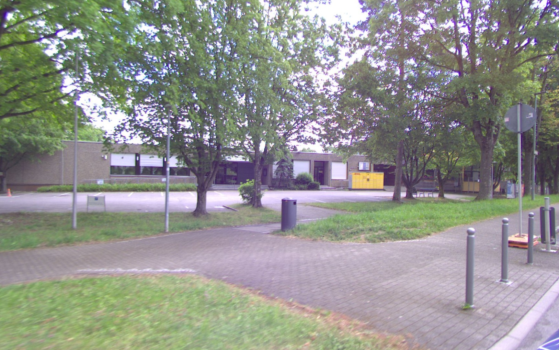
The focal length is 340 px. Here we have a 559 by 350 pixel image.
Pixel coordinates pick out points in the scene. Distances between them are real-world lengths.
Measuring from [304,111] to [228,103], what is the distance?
316 inches

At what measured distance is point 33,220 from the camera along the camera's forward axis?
1218 cm

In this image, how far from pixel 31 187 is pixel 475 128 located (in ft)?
115

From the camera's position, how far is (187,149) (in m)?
14.9

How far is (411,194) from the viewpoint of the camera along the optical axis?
3099 cm

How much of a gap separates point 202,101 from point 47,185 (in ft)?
90.7

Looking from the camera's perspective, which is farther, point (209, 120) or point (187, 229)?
point (209, 120)

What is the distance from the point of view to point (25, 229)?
1054cm

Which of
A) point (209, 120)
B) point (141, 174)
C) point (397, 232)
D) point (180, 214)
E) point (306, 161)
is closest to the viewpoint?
point (397, 232)

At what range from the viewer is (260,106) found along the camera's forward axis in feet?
45.0

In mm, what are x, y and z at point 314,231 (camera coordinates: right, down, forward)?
(964, 1527, 9525)

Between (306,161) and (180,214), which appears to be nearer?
(180,214)

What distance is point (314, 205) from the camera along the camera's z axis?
21.6 metres

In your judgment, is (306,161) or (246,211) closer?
(246,211)

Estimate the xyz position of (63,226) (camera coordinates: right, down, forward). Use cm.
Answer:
(-702, 160, 1099)

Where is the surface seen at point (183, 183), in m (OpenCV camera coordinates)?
(-9.33, 0.80, 33.07)

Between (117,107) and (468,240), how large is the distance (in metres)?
18.5

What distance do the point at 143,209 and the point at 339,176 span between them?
91.9 feet

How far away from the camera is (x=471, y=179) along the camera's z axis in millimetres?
46363

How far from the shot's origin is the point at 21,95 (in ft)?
39.6

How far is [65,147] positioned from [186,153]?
2152cm

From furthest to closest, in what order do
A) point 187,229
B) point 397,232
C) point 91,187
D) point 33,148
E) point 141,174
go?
point 141,174 > point 91,187 > point 33,148 > point 187,229 > point 397,232

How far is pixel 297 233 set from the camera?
9.76m
